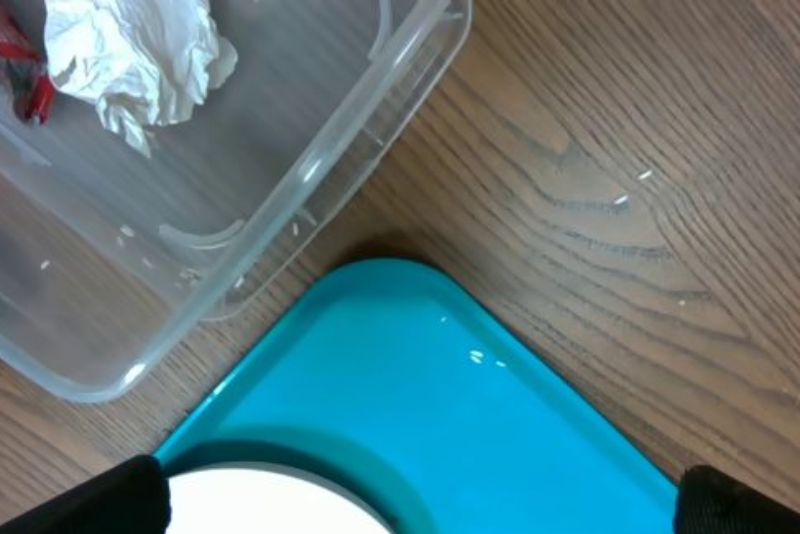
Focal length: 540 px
Question: How far in the gripper's pointing direction does the white tissue lie beyond the fingertips in meters? Round it. Just the number.
Answer: 0.14

Question: Gripper needs to go left or right to reach the white tissue?
Answer: left

Question: To aim the TCP right at the white tissue, is that up or down in the image?
Answer: up

